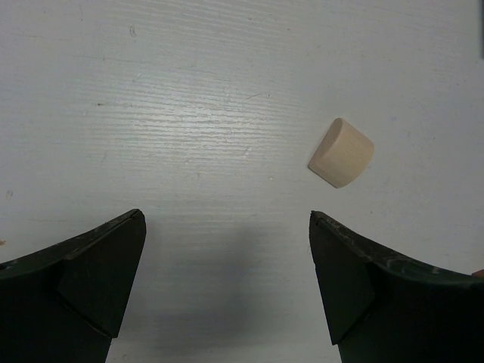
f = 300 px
(1) Does the loose pale tan block lie on the left-hand or right-hand side of the gripper? Answer in JSON.
Solution: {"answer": "right"}
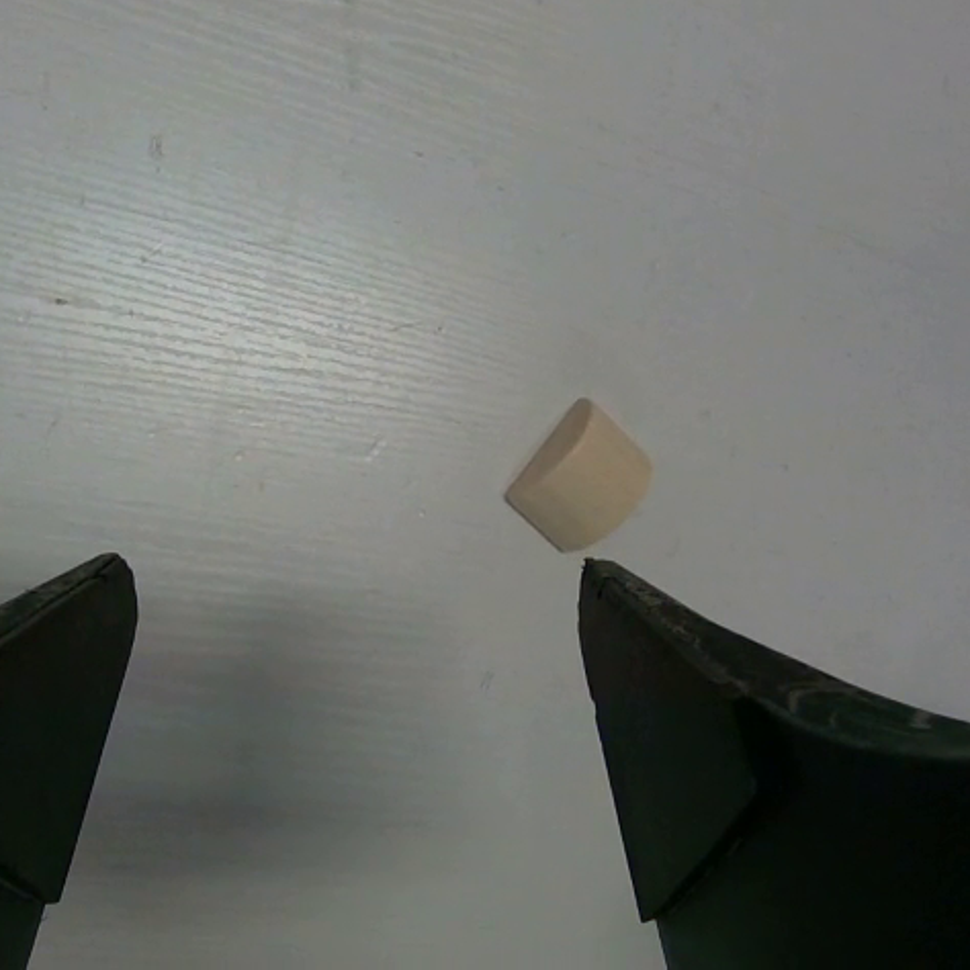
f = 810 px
(2) Does the tan block lie on the left-hand or right-hand side of the gripper? Answer in JSON.
Solution: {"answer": "right"}
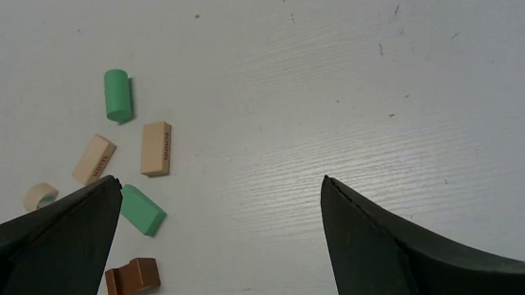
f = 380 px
(3) Does the green block @ <142, 209> lie on the left-hand or right-hand side of the gripper? Answer in JSON.
Solution: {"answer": "left"}
